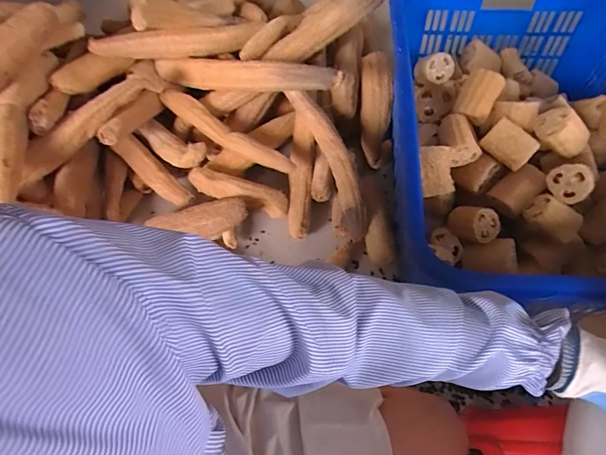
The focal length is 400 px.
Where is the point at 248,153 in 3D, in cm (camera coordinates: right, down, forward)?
(-13.6, -18.4, 101.7)

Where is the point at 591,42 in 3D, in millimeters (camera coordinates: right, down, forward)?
(729, -464, 1016)

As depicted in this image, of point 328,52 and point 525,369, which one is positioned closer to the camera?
point 525,369

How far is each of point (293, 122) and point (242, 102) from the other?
14.5 centimetres

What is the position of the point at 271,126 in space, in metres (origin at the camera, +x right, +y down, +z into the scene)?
(-0.082, -0.267, 1.082)

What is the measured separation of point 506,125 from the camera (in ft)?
2.498

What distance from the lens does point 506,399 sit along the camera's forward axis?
2.669 feet

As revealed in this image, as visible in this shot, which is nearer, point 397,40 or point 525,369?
point 525,369

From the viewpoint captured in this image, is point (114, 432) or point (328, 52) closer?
point (114, 432)

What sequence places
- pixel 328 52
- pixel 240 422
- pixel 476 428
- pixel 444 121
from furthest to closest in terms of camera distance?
pixel 328 52
pixel 444 121
pixel 476 428
pixel 240 422

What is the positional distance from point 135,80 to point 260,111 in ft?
1.042

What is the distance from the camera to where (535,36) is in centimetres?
104.1

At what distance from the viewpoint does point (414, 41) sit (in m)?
1.074

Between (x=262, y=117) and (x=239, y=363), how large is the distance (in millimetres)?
960

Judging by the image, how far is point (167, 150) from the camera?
1.097 meters

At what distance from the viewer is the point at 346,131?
3.714 feet

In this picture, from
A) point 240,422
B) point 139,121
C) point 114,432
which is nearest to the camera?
point 114,432

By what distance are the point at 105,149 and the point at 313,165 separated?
538mm

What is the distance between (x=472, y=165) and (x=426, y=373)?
594 mm

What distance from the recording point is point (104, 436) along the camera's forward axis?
189 millimetres

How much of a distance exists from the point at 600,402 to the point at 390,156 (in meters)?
0.895

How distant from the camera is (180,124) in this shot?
44.26 inches

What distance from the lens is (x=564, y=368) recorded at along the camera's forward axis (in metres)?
0.306
